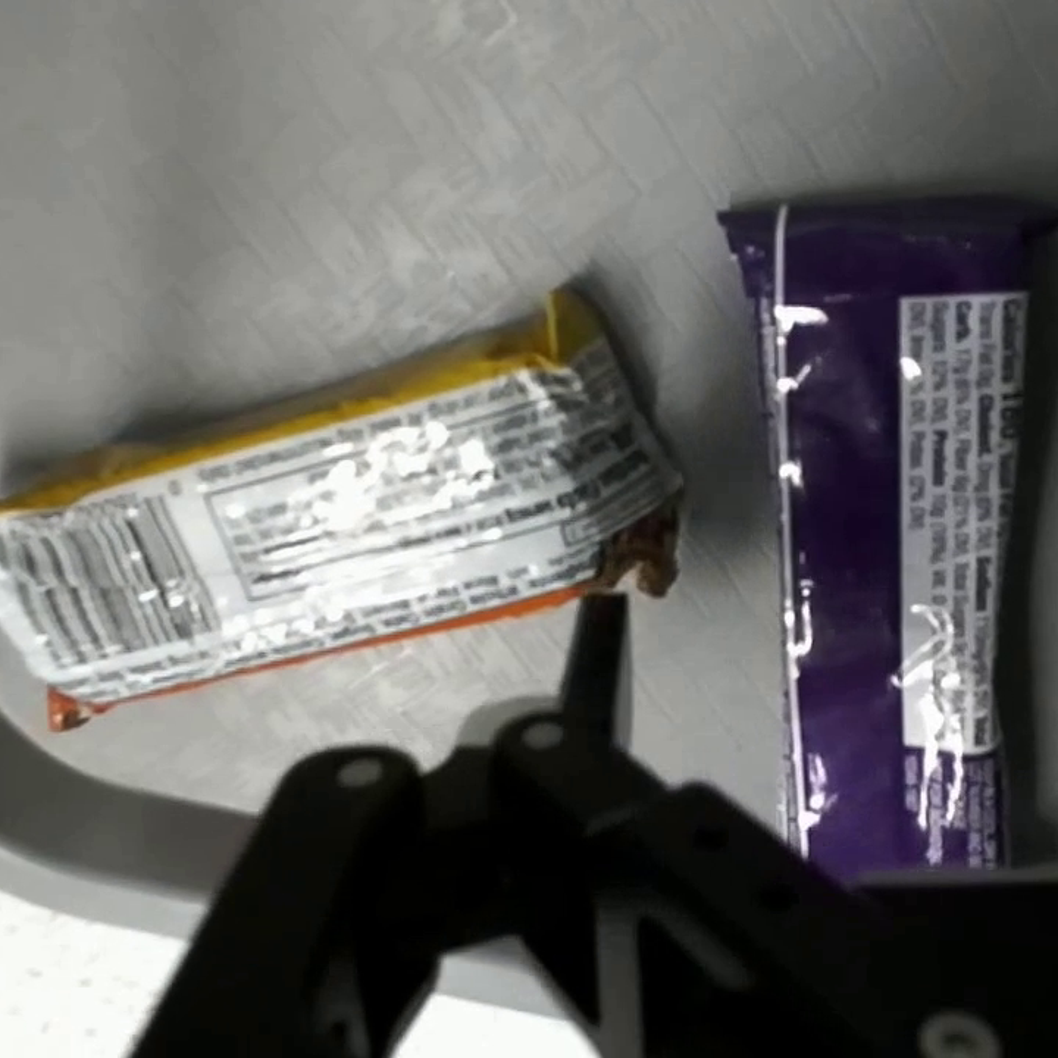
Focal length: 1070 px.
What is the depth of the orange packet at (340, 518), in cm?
17.4
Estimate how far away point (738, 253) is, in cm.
15.8
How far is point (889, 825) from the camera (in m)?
0.18
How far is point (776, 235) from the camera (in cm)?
15.4
